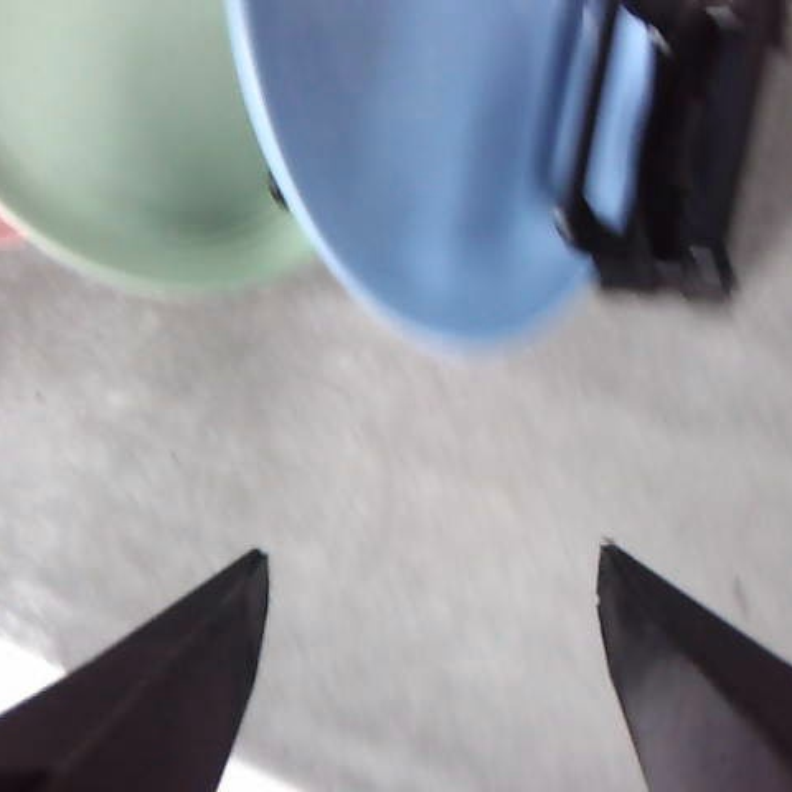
- How much should the claw move across and up or down to aim at the green plate seen at (91, 116)?
- Needs 13.7 centimeters to the left and 6.7 centimeters up to point at the green plate seen at (91, 116).
- Determine the axial distance between the fingertips and the green plate seen at (91, 116).
- About 21.9 centimeters, forward only.
- whats the distance gripper tips -> the blue plate seen at (418, 122)
- It measures 17.7 centimeters.
